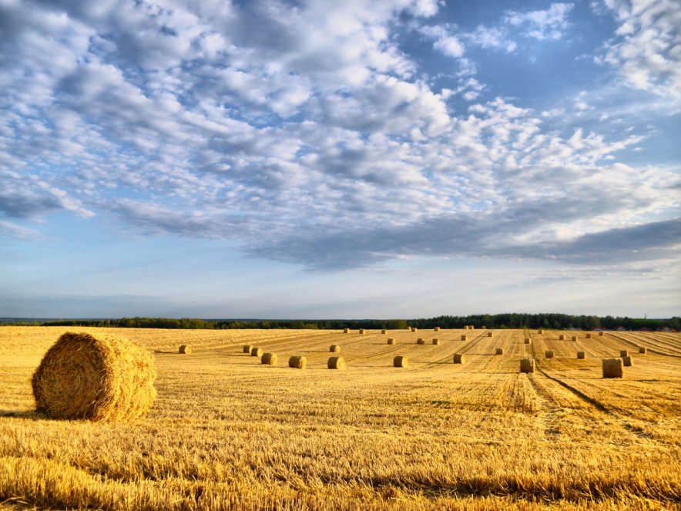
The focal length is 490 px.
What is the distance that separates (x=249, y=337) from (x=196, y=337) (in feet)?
20.8

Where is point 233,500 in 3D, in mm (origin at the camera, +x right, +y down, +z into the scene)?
(-1002, 2308, 4616)

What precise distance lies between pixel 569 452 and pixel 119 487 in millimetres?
5739

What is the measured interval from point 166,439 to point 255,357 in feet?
87.9

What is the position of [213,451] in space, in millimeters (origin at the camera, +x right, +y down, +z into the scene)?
(-1718, 2646, 6627)

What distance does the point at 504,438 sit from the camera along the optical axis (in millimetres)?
8087

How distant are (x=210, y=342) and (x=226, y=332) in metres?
12.8

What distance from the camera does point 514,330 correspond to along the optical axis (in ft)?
238

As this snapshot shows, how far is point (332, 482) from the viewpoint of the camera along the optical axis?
539 cm

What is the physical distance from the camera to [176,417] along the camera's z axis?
10.3 m

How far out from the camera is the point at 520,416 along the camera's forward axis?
1079 cm

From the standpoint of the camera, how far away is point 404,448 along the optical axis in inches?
271

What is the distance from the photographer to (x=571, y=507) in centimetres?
456

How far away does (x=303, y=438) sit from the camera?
7.80 meters

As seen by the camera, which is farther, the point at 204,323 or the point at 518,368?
the point at 204,323

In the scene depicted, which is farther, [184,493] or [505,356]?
[505,356]

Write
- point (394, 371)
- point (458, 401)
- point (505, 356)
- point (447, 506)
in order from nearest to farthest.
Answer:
1. point (447, 506)
2. point (458, 401)
3. point (394, 371)
4. point (505, 356)

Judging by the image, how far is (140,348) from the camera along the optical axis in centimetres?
1172

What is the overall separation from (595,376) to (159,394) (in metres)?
18.8

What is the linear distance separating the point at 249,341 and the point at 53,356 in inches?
1419

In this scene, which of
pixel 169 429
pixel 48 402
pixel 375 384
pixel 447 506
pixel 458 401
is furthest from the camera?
pixel 375 384

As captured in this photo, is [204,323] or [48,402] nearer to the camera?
[48,402]

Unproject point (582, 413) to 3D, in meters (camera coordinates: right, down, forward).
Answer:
(5.68, 3.71, 11.38)
